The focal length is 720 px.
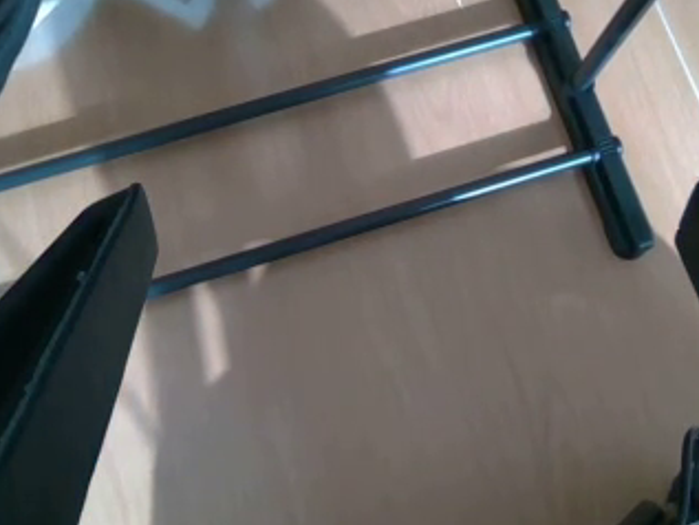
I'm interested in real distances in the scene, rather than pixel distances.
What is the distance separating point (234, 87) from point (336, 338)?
0.312 metres

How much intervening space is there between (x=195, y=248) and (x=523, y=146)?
0.385m

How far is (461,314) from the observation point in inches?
30.61

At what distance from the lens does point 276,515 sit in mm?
742

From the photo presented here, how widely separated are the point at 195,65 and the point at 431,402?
46.7 centimetres

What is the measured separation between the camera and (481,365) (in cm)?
76.7

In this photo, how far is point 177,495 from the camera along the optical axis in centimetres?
74.7

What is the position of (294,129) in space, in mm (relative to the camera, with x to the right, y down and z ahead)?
(-63, -152, 816)

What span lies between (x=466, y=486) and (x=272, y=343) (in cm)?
25.1

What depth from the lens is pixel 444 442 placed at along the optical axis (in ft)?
2.471

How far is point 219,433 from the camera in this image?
0.757 m

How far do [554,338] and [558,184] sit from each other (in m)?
0.174

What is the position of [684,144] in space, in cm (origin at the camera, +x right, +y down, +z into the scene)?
(38.6, -13.6, 81.1)

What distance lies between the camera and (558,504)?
74.0 centimetres

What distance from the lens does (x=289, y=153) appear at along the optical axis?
0.811 metres

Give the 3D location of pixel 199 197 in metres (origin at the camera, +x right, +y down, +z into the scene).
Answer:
(-0.166, -0.073, 0.802)

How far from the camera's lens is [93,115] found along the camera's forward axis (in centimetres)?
82.1

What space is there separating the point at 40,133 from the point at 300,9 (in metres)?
0.332
